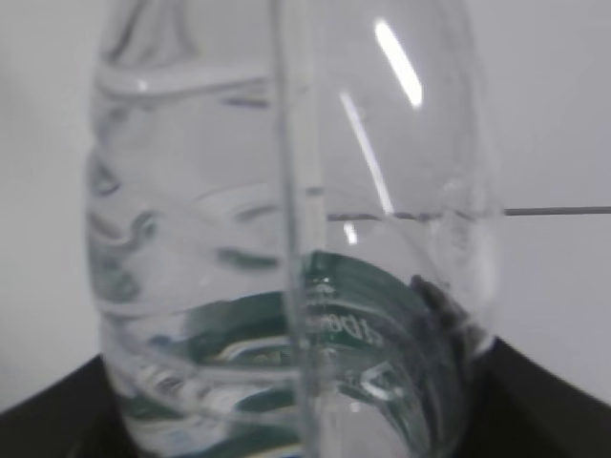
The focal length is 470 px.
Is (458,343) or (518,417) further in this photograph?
(458,343)

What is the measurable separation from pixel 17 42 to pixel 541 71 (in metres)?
0.313

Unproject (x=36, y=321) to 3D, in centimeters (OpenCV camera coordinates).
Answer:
(-14.4, 5.8, 25.0)

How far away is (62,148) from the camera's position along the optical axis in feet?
0.937

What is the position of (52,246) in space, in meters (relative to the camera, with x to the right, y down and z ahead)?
(-0.145, 0.020, 0.268)

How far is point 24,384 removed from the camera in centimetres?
23.6

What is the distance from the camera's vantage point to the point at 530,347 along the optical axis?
32.7 cm

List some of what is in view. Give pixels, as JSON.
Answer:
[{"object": "bottle", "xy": [286, 239]}]

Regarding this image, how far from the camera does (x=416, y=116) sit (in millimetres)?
333

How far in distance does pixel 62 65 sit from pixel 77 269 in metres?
0.127

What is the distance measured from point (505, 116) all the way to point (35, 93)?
0.951ft

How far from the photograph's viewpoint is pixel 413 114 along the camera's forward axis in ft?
1.093

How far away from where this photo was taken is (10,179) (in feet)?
0.778

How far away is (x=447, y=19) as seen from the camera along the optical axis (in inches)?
12.31

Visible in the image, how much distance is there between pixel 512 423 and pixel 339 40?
1.008 ft

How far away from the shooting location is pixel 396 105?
0.335 metres

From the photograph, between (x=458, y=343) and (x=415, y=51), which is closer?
(x=458, y=343)

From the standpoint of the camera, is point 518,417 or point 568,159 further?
point 568,159
